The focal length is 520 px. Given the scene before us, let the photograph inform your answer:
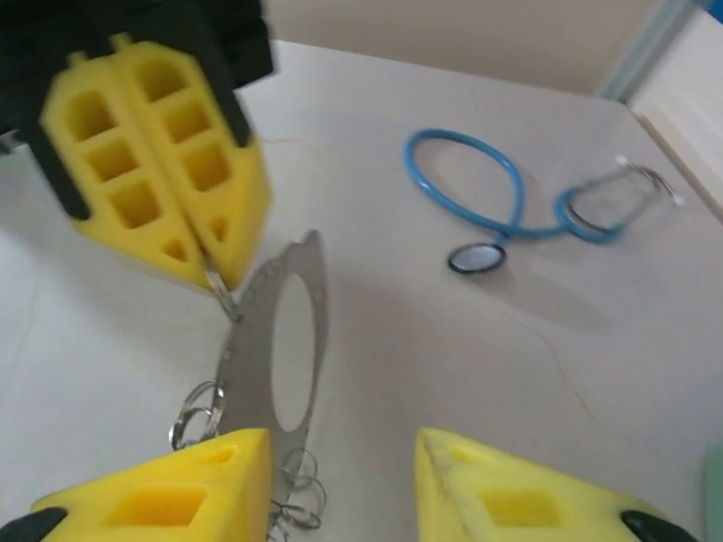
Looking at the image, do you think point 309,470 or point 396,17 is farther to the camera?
point 396,17

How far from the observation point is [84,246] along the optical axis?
33.9cm

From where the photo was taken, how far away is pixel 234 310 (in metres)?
0.138

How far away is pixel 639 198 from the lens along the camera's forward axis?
57.2 cm

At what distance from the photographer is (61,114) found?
11.9 cm

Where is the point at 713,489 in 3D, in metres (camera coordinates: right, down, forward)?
(0.221, 0.137, 0.337)

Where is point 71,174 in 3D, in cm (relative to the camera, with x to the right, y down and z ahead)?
(-6.9, -2.3, 12.0)

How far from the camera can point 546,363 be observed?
15.12 inches

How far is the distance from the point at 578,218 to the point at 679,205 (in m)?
0.161

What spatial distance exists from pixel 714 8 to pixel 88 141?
0.790 metres

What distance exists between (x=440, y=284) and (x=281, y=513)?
0.208 meters

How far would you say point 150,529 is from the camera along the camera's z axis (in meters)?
0.059

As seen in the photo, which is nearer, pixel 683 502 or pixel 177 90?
pixel 177 90

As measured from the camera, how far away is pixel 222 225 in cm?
13.0

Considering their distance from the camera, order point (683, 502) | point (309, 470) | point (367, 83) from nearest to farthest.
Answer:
point (309, 470), point (683, 502), point (367, 83)

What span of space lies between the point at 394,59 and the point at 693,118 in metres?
0.386

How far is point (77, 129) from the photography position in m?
0.123

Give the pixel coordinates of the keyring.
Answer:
(249, 355)
